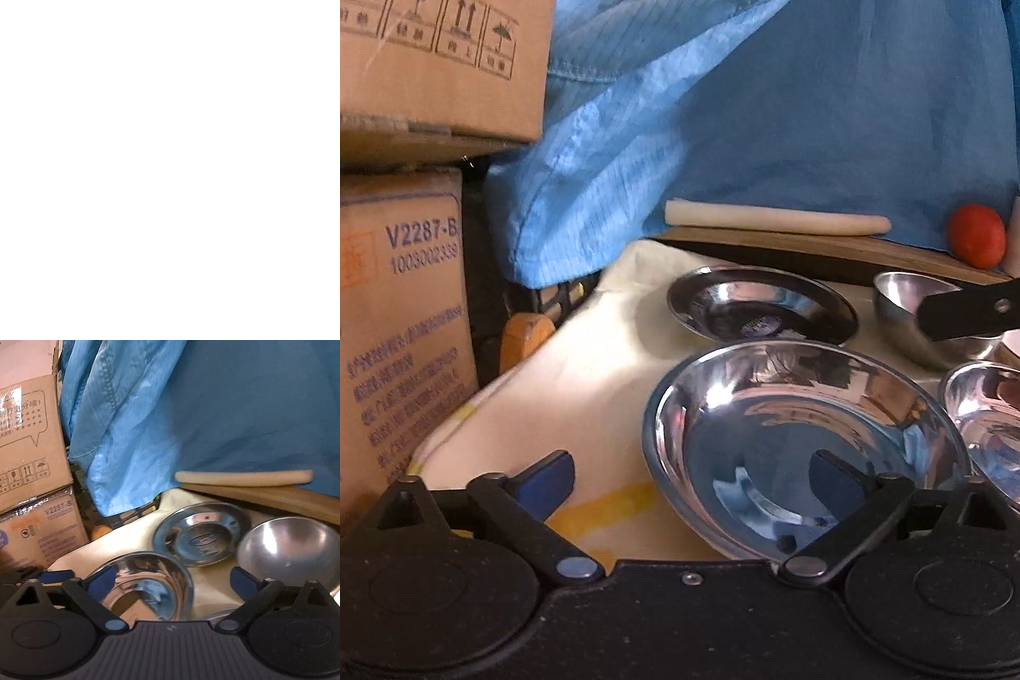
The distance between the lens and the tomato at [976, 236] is 30.5cm.
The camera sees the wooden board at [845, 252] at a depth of 33.9cm.
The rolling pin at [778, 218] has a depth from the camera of 34.1cm.
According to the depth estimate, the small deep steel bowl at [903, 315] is 25.5cm from the camera.
